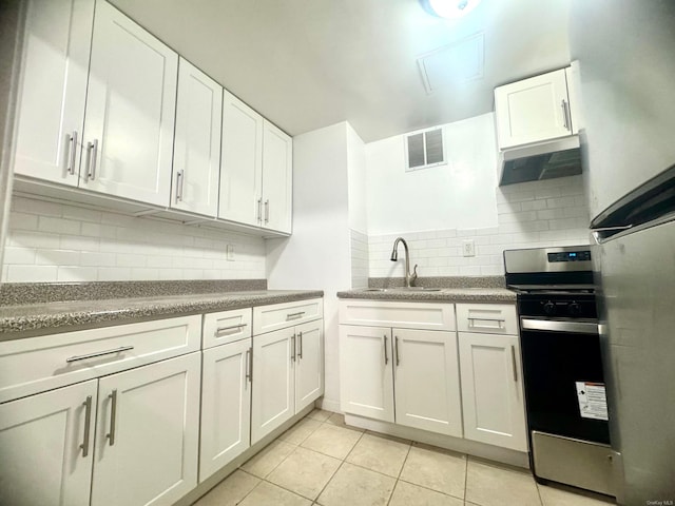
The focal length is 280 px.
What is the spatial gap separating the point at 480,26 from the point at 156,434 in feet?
7.75

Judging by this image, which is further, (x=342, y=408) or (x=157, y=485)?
(x=342, y=408)

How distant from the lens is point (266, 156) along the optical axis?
2197 mm

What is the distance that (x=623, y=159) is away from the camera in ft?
1.43

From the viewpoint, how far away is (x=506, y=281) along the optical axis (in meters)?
1.91

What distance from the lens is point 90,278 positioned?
53.7 inches

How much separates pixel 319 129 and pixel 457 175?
1214mm

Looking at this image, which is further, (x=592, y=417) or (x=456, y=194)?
(x=456, y=194)

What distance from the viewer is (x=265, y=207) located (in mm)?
2143

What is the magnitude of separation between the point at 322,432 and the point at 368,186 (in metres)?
1.99

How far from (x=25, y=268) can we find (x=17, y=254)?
0.06 metres

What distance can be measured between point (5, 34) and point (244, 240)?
2.01 meters

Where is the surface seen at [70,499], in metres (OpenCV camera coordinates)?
(-0.79, 0.73, 0.83)

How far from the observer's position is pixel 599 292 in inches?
23.1

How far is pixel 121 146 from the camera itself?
4.29 ft

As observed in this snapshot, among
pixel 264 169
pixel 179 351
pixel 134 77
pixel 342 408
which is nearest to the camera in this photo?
pixel 179 351

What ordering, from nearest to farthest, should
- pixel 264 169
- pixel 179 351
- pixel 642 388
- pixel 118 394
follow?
pixel 642 388 → pixel 118 394 → pixel 179 351 → pixel 264 169

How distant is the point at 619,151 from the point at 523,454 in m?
1.63

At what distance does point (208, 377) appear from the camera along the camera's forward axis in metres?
1.26

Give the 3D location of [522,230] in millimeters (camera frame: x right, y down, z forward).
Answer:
(1327, -163, 2002)

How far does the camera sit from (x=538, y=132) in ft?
5.56

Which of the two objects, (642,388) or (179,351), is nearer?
(642,388)

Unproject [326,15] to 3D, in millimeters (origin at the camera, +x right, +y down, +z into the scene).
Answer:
(-55, -1177, 1382)
